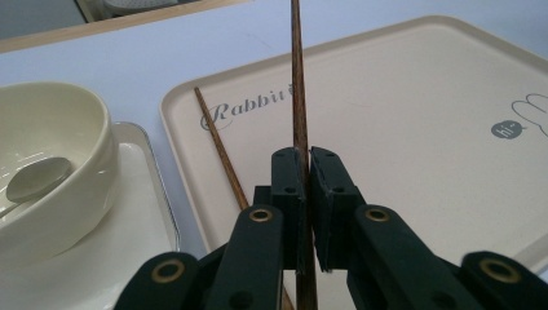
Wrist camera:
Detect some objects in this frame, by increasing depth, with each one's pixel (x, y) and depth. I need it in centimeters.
- white tray: [140, 226]; 18.7 cm
- metal spoon: [38, 178]; 18.8 cm
- white bowl: [38, 120]; 19.2 cm
- beige rectangular tray: [441, 123]; 24.9 cm

